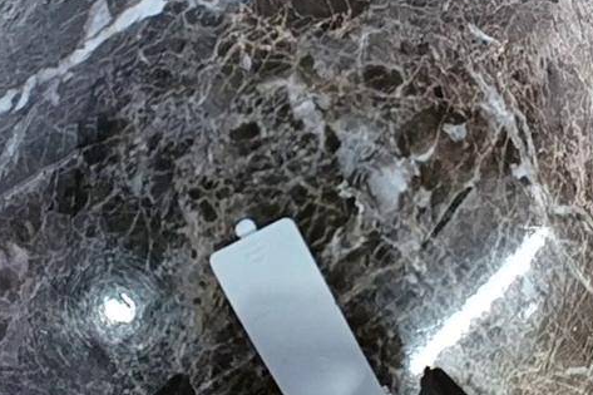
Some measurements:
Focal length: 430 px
**Question:** Quick one: fingertip distance to the small white battery cover at x=277, y=292, in cm? Round it. Number only.
**Answer:** 3

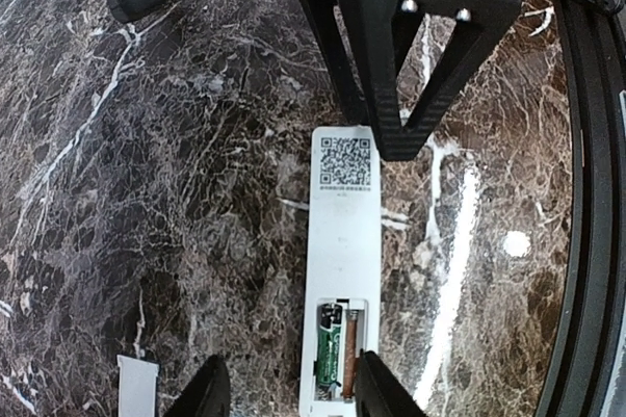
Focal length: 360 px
**Question:** Quick one: fingertip distance to the green battery at x=331, y=311, in cm? Round it. Number only.
**Answer:** 6

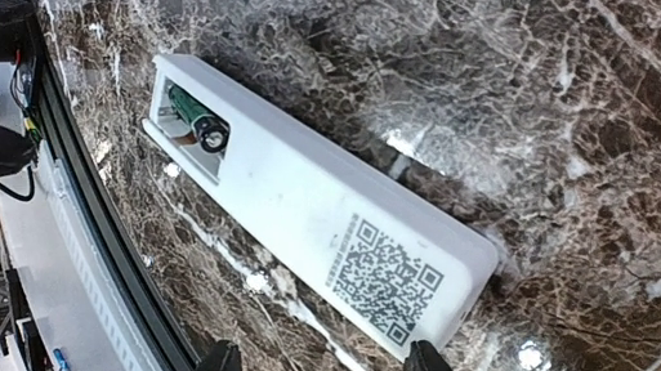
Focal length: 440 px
**Question:** Quick one: fingertip distance to the green battery at x=208, y=126, in cm? Round it. Number only.
**Answer:** 8

